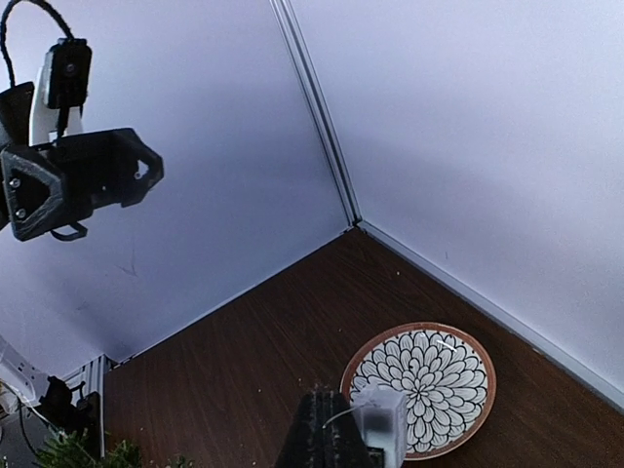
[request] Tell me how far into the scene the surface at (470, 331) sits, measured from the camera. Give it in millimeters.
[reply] 453
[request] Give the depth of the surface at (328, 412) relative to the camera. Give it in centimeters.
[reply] 7.9
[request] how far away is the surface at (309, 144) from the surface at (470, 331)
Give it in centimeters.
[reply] 49.8
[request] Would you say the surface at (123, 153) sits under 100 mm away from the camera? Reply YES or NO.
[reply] NO
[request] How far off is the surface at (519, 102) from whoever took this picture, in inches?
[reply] 11.3
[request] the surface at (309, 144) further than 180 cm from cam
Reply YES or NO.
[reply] NO
